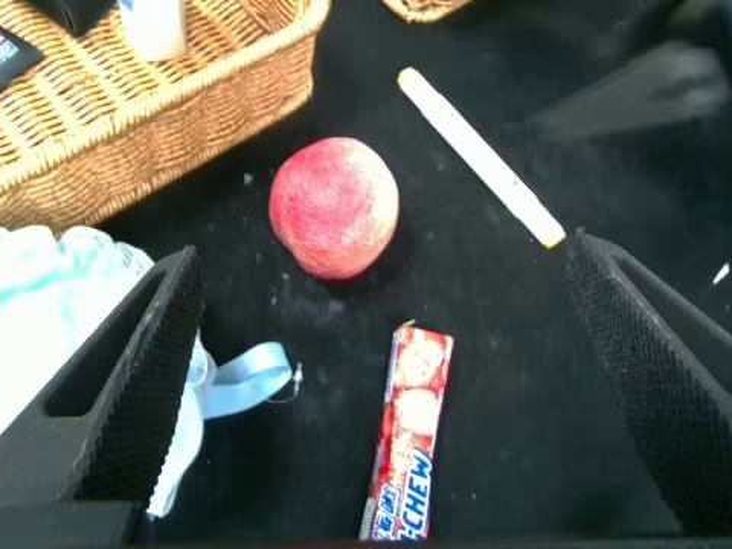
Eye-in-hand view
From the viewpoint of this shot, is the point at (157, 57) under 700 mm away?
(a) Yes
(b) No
a
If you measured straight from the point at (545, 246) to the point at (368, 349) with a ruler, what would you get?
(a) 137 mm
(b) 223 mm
a
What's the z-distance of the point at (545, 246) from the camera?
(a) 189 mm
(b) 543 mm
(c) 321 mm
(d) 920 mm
c
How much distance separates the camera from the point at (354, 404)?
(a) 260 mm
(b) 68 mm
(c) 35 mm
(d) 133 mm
a
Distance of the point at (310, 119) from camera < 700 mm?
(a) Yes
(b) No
a
